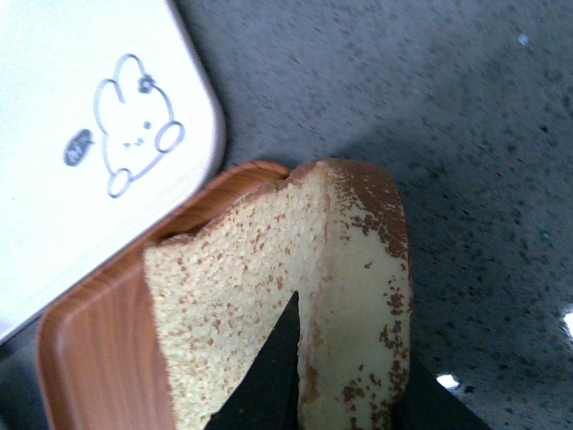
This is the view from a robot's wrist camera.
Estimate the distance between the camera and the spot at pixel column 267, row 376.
0.067 m
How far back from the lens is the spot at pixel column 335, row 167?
0.078 m
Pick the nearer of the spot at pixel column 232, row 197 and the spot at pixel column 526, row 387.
The spot at pixel column 526, row 387
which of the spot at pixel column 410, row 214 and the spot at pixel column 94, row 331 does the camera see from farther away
The spot at pixel column 94, row 331
